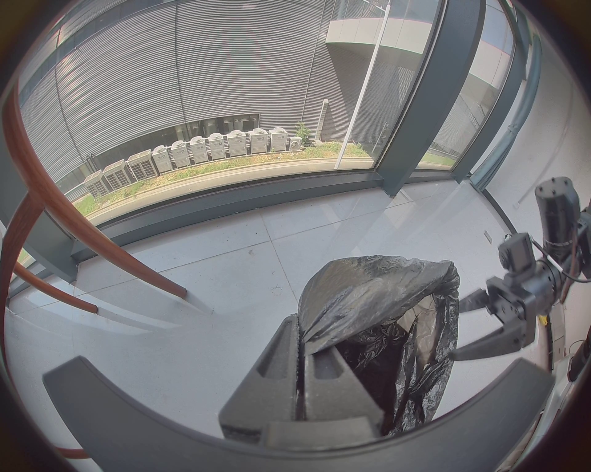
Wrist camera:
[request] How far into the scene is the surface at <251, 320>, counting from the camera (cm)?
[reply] 35.5 cm.
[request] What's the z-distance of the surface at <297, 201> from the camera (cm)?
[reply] 60.9 cm.
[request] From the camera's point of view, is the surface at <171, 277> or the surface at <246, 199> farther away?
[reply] The surface at <246, 199>.
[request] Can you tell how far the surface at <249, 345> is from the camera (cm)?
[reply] 32.2 cm.
